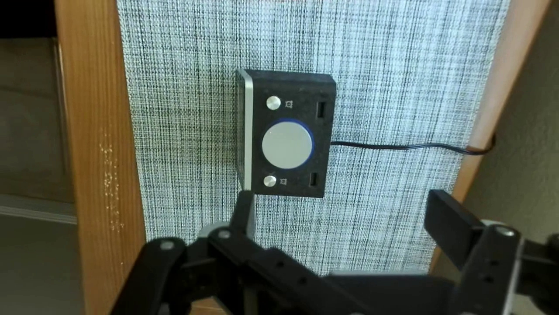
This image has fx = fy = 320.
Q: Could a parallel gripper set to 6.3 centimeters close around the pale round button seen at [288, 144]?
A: Yes
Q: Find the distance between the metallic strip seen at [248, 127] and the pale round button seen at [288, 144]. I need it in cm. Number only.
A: 3.5
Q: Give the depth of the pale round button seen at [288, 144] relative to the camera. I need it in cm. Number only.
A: 26.3
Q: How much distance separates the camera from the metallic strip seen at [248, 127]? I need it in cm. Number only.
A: 25.4
